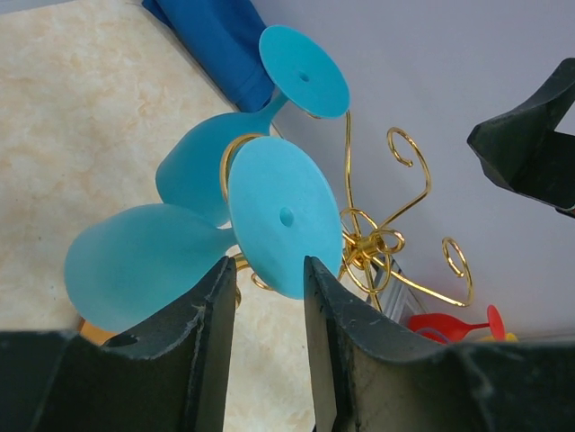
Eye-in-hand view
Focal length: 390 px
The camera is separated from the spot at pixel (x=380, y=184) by 83.2 cm.
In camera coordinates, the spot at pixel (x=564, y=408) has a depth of 3.0 cm.
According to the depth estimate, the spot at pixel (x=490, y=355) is 3.3 cm from the camera.
